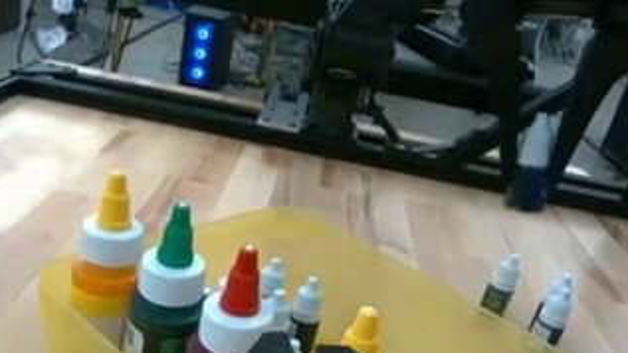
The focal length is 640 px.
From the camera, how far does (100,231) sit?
0.995ft

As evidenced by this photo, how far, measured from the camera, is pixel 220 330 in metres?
0.247

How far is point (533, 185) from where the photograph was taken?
0.337 m

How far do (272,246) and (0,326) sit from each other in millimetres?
190

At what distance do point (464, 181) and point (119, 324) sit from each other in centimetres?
65.0

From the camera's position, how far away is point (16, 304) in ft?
1.401

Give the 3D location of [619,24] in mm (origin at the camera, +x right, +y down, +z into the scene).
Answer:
(133, -66, 305)

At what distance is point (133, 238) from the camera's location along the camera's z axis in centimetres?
30.5

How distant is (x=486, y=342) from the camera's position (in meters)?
0.356

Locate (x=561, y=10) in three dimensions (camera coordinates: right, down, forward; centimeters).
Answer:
(11.0, -7.3, 31.1)

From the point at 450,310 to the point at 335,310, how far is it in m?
0.088

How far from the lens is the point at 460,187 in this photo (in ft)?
2.865

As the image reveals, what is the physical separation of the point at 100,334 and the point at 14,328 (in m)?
0.160

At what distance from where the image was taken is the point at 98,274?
30.1 centimetres

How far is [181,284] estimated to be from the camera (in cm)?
26.9

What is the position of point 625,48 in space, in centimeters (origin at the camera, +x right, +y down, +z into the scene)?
(13.7, -5.6, 30.7)
